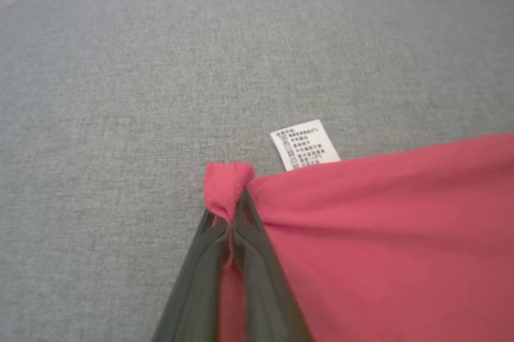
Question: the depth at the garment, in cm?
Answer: From the lens, the garment is about 9.6 cm away.

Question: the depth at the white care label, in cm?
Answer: From the lens, the white care label is about 11.3 cm away.

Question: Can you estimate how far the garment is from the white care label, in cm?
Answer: The 3D distance between the white care label and the garment comes to 4.9 cm.

